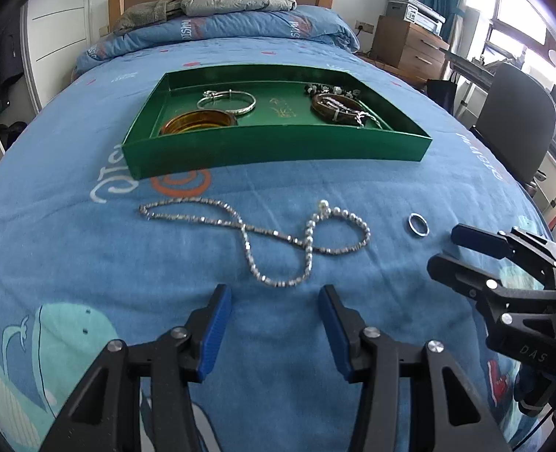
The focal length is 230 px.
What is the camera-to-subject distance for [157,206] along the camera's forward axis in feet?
0.466

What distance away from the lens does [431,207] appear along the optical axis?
0.563 ft

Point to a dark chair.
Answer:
(514,118)

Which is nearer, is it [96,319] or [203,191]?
[96,319]

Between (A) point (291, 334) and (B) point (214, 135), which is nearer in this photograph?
(A) point (291, 334)

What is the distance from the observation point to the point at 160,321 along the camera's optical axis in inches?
4.03

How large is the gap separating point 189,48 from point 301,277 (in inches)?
34.25

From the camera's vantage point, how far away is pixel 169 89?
26.8 centimetres

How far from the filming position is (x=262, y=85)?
29.2 cm

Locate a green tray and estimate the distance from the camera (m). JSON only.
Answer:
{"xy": [279, 149], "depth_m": 0.172}

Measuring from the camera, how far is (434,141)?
0.274 metres

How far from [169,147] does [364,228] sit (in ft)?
0.490

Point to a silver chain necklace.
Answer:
(256,236)

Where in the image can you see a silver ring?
(418, 226)

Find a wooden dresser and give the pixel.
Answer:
(407, 48)

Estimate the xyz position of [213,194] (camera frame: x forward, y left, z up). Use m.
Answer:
(0.153, 0.045, 0.022)

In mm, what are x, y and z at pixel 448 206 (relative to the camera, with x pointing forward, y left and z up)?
(178, -171, 21)

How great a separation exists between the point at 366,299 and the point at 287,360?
2.24 inches

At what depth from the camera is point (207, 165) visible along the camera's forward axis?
6.53 inches

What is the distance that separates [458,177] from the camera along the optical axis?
0.219 m

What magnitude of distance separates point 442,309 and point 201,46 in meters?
0.940

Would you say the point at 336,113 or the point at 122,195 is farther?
the point at 336,113
